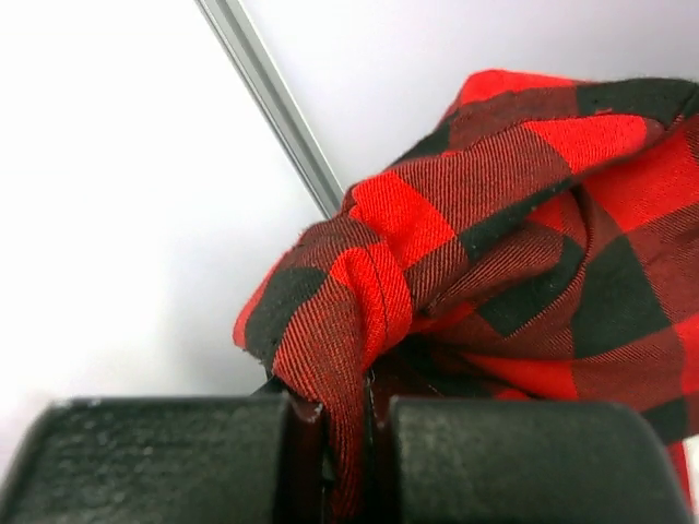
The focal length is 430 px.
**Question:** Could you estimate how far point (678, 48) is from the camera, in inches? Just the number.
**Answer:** 12.3

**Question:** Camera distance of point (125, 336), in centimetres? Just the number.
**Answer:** 46.3

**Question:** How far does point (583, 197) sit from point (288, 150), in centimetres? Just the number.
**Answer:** 42.6

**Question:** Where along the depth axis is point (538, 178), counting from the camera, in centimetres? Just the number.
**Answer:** 10.7

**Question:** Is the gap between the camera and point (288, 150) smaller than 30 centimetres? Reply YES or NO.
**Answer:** NO

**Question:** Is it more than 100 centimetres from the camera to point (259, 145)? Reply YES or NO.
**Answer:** NO

